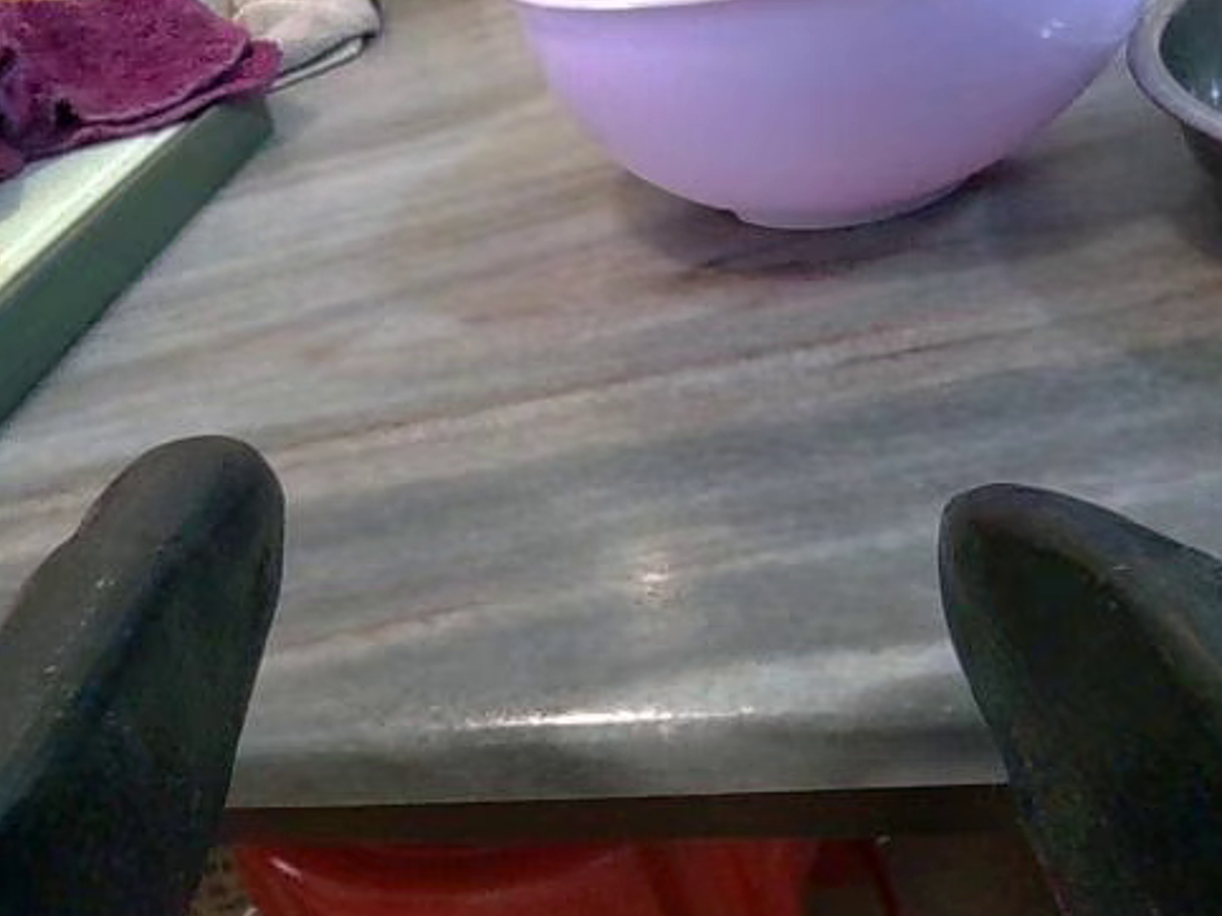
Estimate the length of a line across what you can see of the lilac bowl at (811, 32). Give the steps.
Physical size ≈ 11.5 cm
Edges: (530, 32), (1127, 32)
Size in the image = 1127 − 530 = 597 px
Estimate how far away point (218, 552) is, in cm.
8.2
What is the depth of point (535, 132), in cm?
33.6
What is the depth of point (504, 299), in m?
0.250
